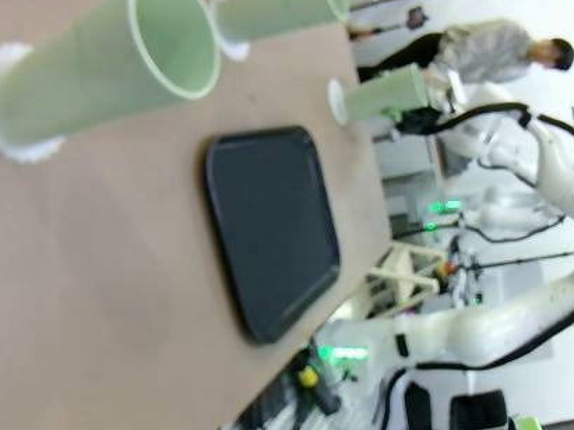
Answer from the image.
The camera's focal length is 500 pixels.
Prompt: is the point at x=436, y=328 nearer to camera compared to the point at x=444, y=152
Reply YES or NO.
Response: YES.

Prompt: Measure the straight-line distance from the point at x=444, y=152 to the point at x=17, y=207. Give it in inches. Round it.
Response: My estimate is 93 in.

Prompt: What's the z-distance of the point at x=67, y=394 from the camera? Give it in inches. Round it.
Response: 14 in or so.

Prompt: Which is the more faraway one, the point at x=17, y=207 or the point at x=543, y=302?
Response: It's the point at x=543, y=302.

